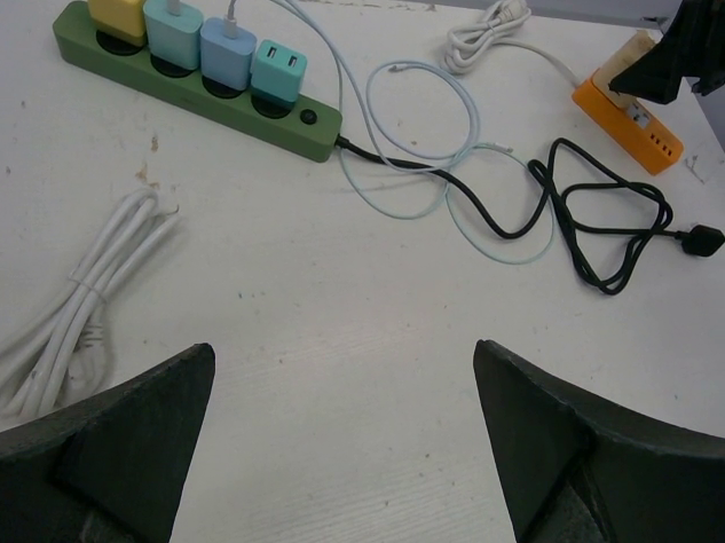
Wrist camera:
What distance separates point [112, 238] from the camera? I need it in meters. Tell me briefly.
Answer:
0.316 metres from the camera.
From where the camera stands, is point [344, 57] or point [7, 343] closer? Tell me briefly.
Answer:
Pretty sure it's point [7, 343].
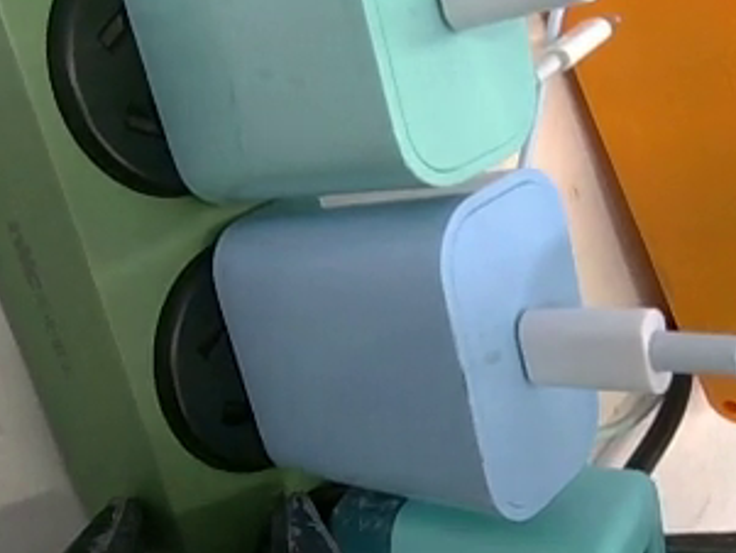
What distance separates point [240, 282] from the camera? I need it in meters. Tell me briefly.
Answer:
0.132 metres from the camera.
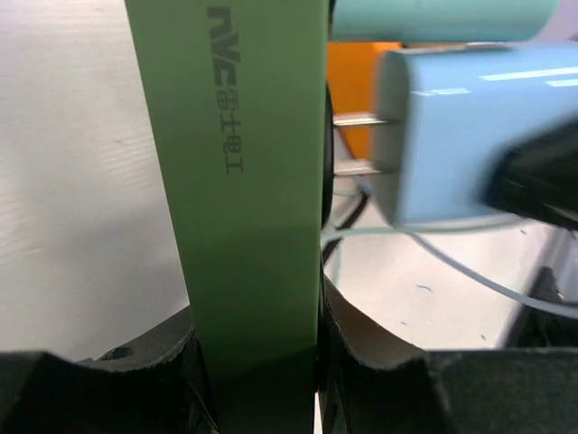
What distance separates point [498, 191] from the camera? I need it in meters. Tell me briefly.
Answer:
0.080 metres from the camera.
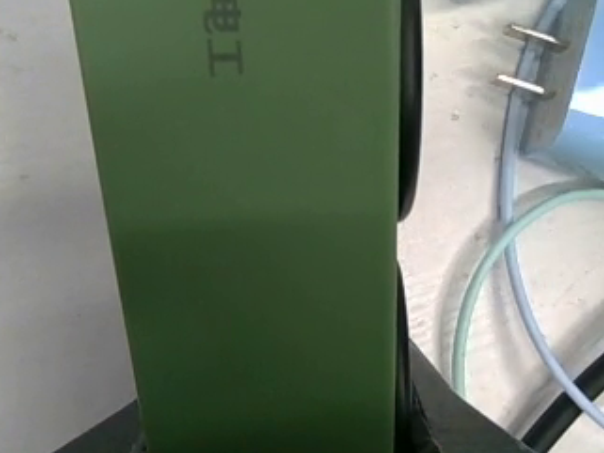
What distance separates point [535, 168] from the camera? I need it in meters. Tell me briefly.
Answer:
0.191 metres from the camera.
